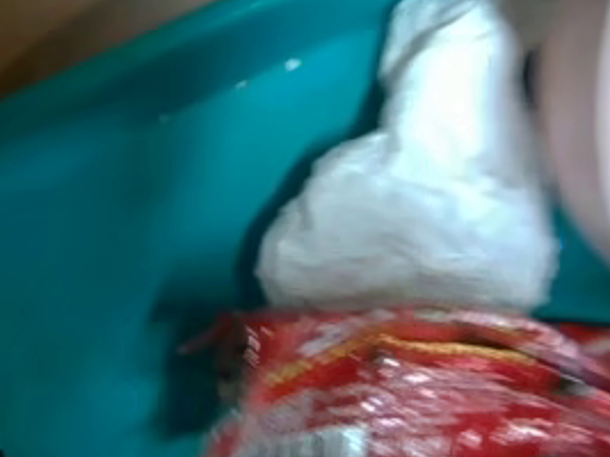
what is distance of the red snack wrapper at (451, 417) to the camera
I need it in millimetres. 149 mm
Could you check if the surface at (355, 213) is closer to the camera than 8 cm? nope
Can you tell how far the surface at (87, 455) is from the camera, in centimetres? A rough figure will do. 16 cm
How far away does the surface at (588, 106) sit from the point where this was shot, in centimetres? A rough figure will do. 13 cm
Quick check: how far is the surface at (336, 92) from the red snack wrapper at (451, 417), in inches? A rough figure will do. 3 in
